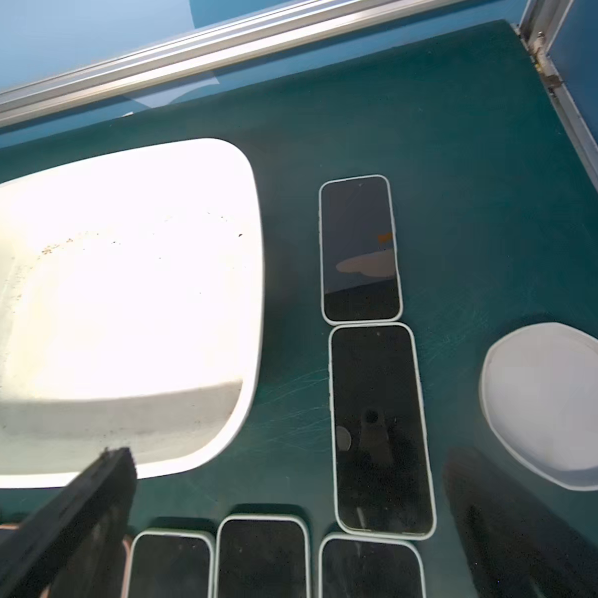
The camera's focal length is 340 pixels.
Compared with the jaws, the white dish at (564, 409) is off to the right.
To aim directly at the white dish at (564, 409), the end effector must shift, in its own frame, down.
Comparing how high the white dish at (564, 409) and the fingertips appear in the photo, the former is higher.
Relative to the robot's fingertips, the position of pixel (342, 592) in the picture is lower.
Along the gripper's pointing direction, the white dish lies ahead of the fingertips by 132 mm.
